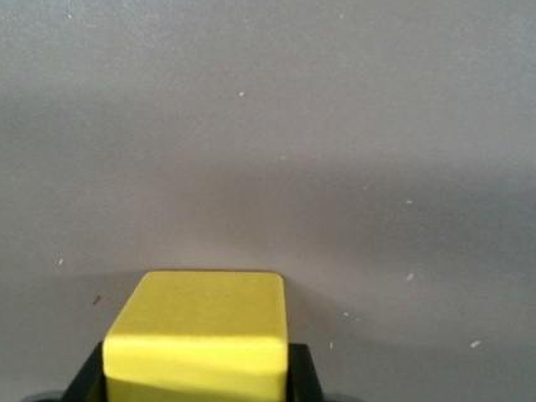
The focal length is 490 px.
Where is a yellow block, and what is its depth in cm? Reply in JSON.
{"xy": [197, 343], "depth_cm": 12.9}
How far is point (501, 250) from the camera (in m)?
0.17
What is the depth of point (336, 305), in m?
0.18
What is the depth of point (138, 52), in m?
0.16
